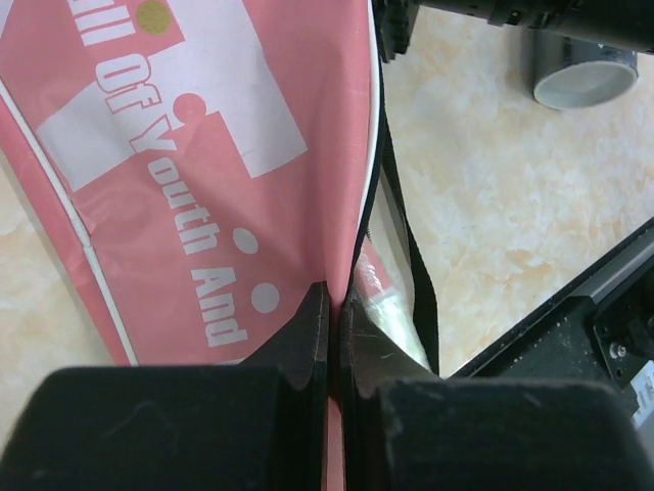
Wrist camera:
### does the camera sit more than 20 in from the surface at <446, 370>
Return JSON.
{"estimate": false}

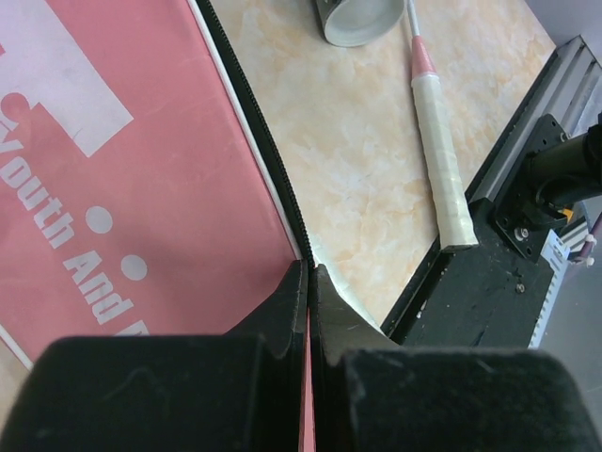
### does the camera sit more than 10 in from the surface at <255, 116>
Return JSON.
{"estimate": false}

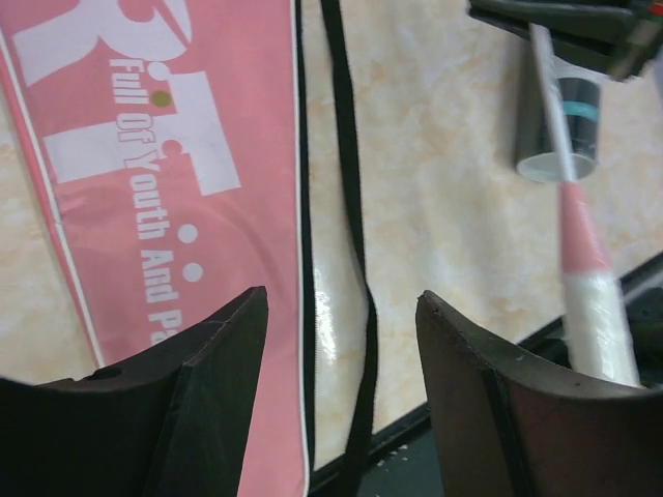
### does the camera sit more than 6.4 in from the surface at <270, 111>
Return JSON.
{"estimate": true}

